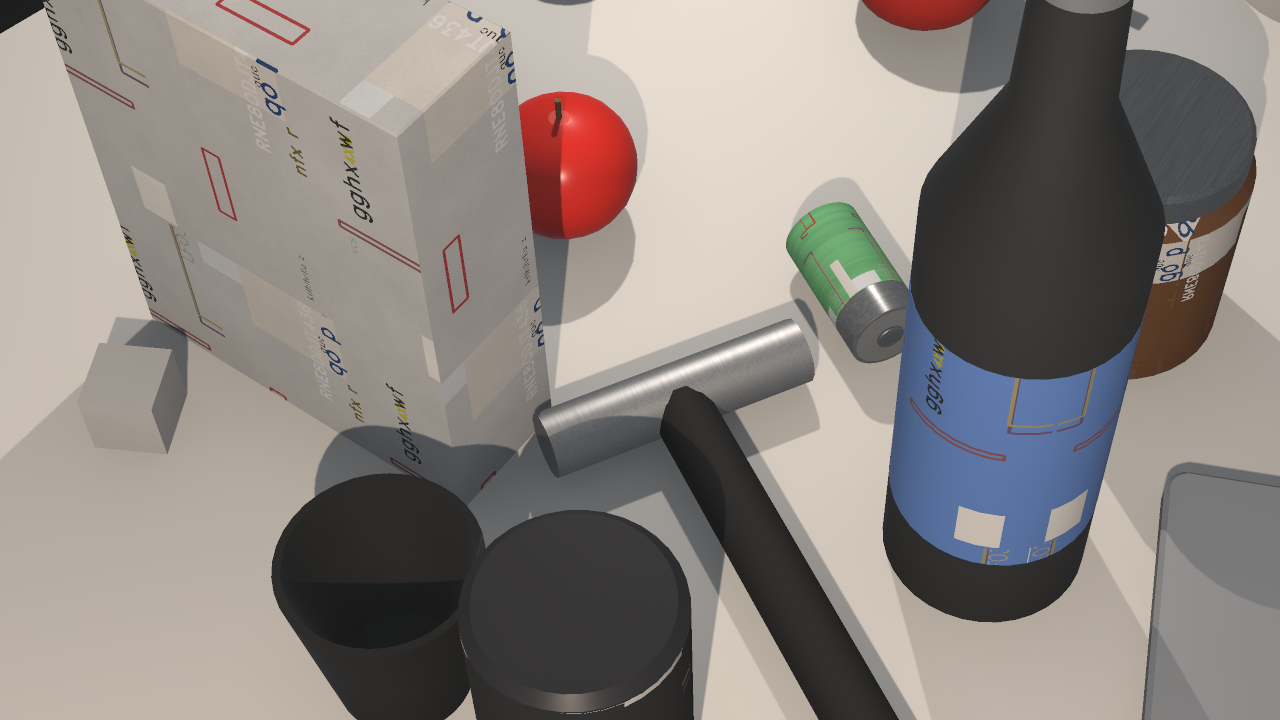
> does the camera sit more than 500 millimetres from the cup at 381,592
Yes
> Estimate depth: the box at 329,209. Answer in a sentence.
The box at 329,209 has a depth from the camera of 712 millimetres.
> Distance from camera: which is greater, the spot at pixel 671,656 or the hammer at 729,493? Answer in a sentence.
Checking the spot at pixel 671,656 against the hammer at 729,493, the farther from the camera turns out to be the hammer at 729,493.
> How far into the scene is the spot at pixel 201,712, counting from the camera? Answer in a sentence.
In this image, the depth of the spot at pixel 201,712 is roughly 767 millimetres.
> how far is it the hammer at 729,493 to the block at 132,398
Answer in a sentence.
The distance of the hammer at 729,493 from the block at 132,398 is about 235 millimetres.
> Looking at this photo, what's the depth of the spot at pixel 195,427? Answer in a sentence.
The distance from the camera to the spot at pixel 195,427 comes out to 845 millimetres.
> Depth to the block at 132,398, please. Answer in a sentence.
Judging by eye, the block at 132,398 is 818 millimetres from the camera.
> Depth estimate for the spot at pixel 65,346, please. Answer in a sentence.
The range from the camera to the spot at pixel 65,346 is 873 millimetres.
